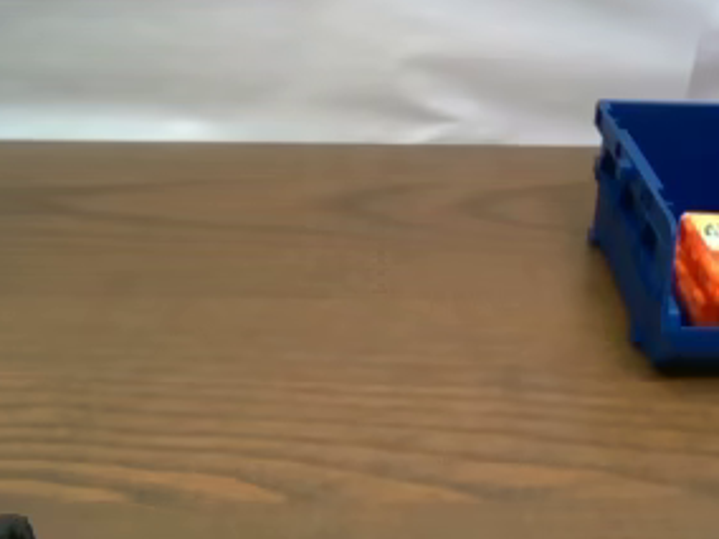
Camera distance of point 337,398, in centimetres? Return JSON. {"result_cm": 37.6}
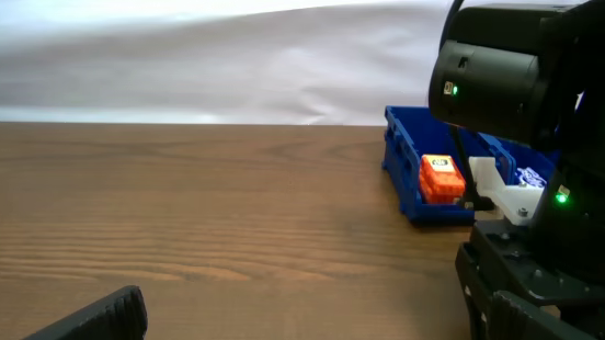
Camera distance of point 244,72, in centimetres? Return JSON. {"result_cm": 57.3}
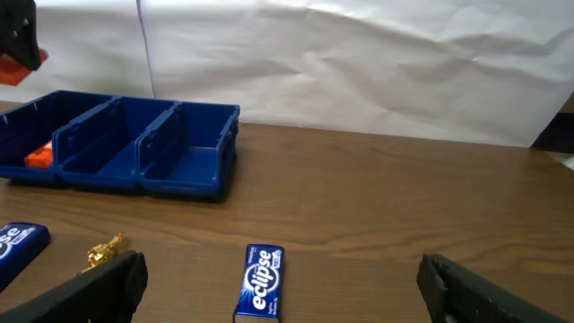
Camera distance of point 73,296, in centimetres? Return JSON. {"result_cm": 6.7}
